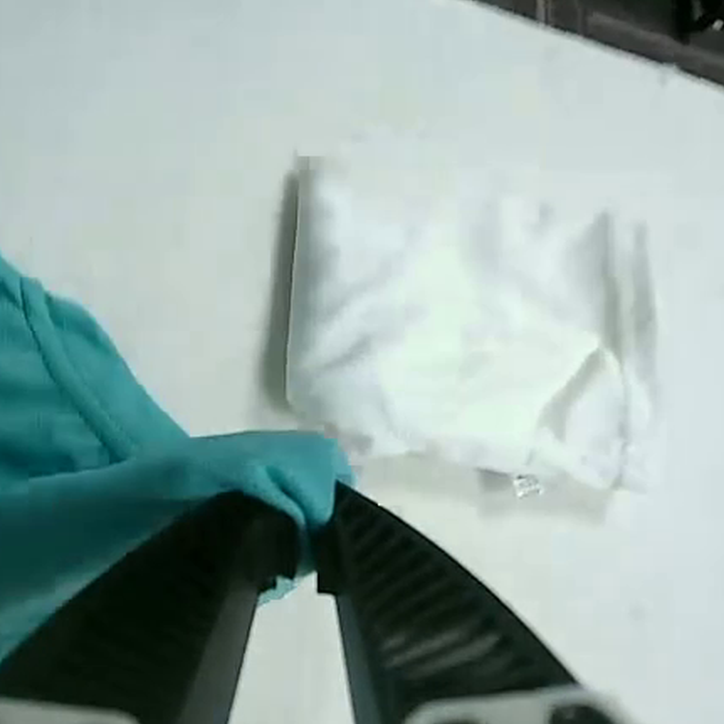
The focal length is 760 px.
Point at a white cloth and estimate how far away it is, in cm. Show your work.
Pixel: (476, 318)
Edge pixels: (290, 307), (655, 343)
Apparent size = √((655 - 290)² + (343 - 307)²) = 367 px
Actual size ≈ 15.6 cm
Depth = focal length · actual size / apparent size = 760 · 15.6 / 367 = 32.3 cm
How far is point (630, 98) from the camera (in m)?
0.418
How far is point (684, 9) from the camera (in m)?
1.555
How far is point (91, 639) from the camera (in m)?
0.092
